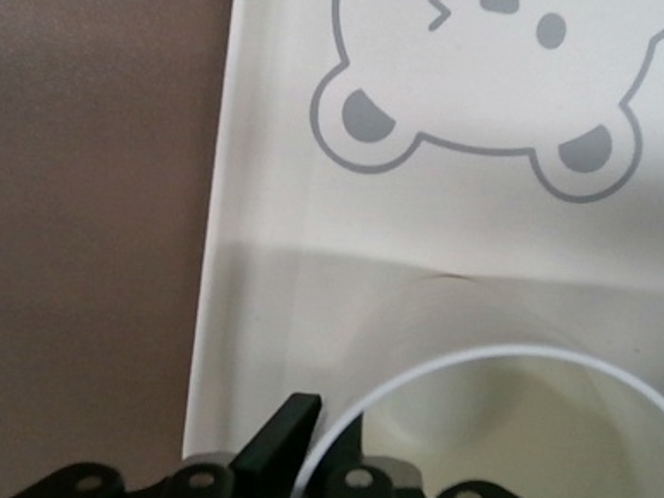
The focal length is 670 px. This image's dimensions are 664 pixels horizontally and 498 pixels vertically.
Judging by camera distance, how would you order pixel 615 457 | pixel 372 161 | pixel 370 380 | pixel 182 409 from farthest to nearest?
pixel 182 409
pixel 372 161
pixel 615 457
pixel 370 380

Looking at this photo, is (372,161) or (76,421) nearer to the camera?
(372,161)

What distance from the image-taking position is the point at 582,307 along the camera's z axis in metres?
0.192

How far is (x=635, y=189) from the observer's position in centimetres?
18.5

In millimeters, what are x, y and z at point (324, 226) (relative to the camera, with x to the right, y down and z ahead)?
(-2, -7, 189)

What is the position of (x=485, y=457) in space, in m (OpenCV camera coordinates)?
(0.045, 0.061, 0.197)

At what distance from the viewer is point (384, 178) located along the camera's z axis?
186 millimetres

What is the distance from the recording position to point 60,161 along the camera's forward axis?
0.191m

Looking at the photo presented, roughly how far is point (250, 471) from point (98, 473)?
0.086 ft

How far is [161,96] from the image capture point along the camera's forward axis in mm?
186

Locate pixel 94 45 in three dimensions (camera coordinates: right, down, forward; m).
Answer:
(-0.066, -0.057, 0.183)

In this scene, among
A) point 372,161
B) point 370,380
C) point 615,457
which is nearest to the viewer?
point 370,380

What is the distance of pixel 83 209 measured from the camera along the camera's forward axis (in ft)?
0.634

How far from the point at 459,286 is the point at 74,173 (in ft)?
0.373

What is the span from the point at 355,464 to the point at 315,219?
0.260 feet

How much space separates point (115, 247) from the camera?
7.69 inches

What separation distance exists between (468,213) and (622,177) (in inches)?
1.77

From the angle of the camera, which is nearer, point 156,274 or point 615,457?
point 615,457

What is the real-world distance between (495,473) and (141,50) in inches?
6.17

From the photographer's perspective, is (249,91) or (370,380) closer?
(370,380)

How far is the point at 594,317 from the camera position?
7.58 inches

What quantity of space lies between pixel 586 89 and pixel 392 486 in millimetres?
120

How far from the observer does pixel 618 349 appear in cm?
19.5
